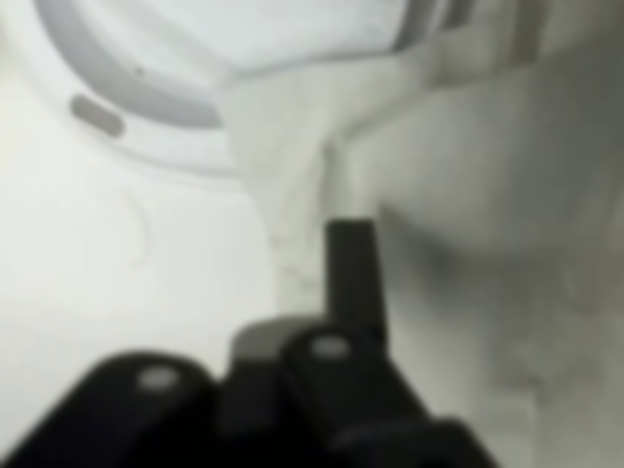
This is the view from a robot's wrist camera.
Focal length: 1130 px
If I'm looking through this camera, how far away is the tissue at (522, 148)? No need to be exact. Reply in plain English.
The distance from the camera to the tissue at (522, 148) is 18 cm.

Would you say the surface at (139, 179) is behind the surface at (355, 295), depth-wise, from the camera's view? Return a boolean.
True

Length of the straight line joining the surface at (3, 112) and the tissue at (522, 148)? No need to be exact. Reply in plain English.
The tissue at (522, 148) lies at a distance from the surface at (3, 112) of about 10 cm.

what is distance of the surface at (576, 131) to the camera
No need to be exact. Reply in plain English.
The surface at (576, 131) lies at roughly 18 cm from the camera.

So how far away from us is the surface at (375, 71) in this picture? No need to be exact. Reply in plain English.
In this image, the depth of the surface at (375, 71) is roughly 19 cm.

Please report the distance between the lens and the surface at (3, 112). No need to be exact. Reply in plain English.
In this image, the depth of the surface at (3, 112) is roughly 22 cm.

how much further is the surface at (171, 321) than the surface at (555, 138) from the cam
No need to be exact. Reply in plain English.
From the viewpoint, the surface at (171, 321) is farther than the surface at (555, 138) by approximately 5 cm.

